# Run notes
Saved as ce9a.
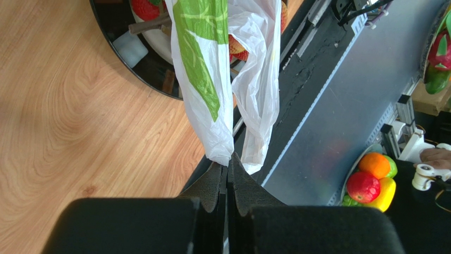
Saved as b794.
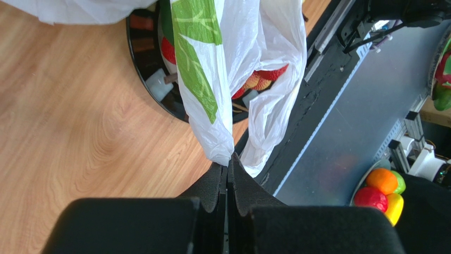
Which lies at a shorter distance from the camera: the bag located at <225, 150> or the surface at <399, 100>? bag located at <225, 150>
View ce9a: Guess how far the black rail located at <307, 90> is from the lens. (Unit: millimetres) 418
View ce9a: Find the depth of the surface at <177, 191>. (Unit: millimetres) 331
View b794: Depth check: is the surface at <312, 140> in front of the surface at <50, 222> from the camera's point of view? No.
